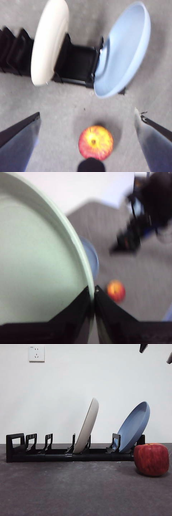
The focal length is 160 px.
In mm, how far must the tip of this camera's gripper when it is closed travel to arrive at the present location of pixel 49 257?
52

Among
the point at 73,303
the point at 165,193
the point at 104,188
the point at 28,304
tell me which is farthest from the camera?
the point at 104,188

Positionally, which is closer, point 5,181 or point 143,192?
point 5,181

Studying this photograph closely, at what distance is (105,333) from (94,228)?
0.957 metres

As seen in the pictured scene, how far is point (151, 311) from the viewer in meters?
0.607

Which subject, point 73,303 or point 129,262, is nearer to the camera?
point 73,303

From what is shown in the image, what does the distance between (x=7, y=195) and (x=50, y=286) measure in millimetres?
95

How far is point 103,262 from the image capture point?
0.805m

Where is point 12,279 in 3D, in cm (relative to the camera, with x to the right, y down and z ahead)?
(-7.7, 2.3, 17.4)

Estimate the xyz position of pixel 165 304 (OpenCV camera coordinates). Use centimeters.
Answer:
(30.9, 17.9, 62.0)

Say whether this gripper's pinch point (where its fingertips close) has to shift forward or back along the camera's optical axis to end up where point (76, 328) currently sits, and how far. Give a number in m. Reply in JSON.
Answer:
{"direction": "back", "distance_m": 0.057}

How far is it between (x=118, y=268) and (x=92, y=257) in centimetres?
18.6

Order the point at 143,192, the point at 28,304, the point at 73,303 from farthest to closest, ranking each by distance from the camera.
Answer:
the point at 143,192, the point at 28,304, the point at 73,303

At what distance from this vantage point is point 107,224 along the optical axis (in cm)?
102.4

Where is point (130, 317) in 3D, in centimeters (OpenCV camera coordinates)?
(2.2, 3.0, 8.1)

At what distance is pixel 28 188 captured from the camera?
139mm

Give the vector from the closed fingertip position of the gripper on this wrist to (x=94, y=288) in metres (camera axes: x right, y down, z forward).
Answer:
(0.001, -0.004, -0.010)

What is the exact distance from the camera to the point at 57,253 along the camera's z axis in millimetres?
150

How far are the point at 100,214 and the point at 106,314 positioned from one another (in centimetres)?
108.7

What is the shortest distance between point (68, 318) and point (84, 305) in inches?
0.64

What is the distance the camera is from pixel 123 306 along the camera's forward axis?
0.636 metres

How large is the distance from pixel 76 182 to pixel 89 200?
190mm

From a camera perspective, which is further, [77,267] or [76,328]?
[77,267]

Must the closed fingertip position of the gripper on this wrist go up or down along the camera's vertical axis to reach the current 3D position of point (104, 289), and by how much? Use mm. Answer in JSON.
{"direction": "down", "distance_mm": 108}

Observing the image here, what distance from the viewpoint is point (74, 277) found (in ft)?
0.484

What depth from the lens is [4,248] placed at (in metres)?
0.170

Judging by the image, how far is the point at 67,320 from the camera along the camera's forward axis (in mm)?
80
